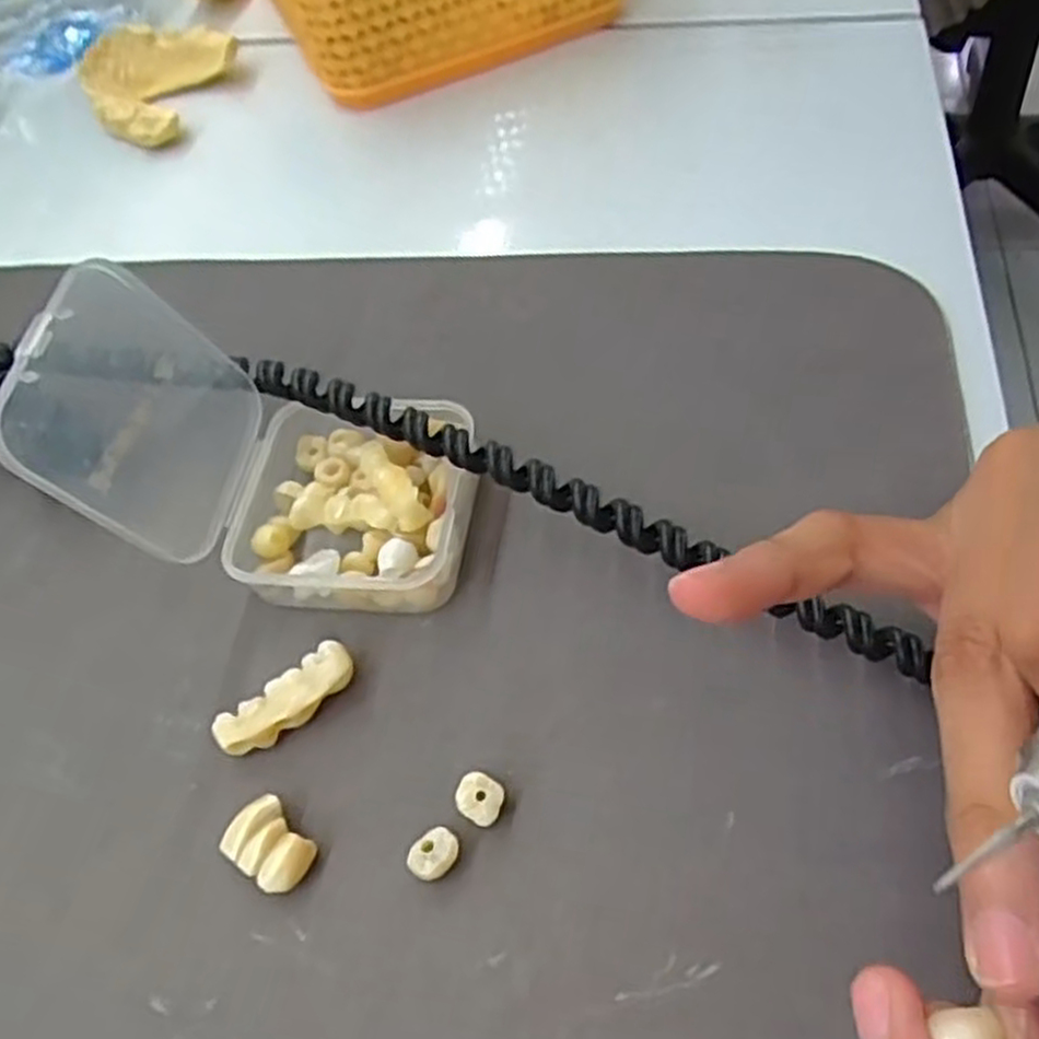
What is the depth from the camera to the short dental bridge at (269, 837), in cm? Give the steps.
Edges: (236, 814), (303, 880)
Physical span across the view ≈ 2.0 cm
Span in the image = √((303 - 236)² + (880 - 814)²) = 94 px
Focal length ≈ 870 px
Depth = focal length · physical span / span in the image = 870 · 2.0 / 94 = 18.5 cm
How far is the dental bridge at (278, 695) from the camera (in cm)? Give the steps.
Edges: (220, 748), (352, 656)
Physical span across the view ≈ 3.7 cm
Span in the image = √((352 - 220)² + (748 - 656)²) = 161 px
Depth = focal length · physical span / span in the image = 870 · 3.7 / 161 = 20.0 cm
